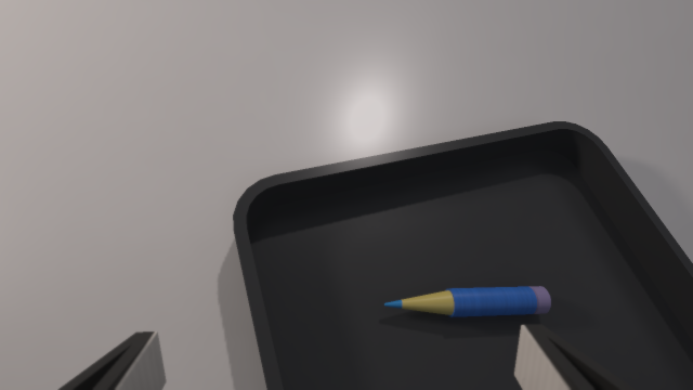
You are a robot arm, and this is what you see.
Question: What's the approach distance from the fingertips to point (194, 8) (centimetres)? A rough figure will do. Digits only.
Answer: 24

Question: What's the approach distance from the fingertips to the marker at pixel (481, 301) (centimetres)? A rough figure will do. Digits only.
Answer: 9

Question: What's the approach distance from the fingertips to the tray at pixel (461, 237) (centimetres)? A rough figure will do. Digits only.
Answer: 13

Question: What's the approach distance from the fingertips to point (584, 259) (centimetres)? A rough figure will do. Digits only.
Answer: 13

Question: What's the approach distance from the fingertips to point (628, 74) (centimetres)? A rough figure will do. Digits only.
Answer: 26

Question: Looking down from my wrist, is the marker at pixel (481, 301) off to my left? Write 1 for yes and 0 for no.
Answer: 0

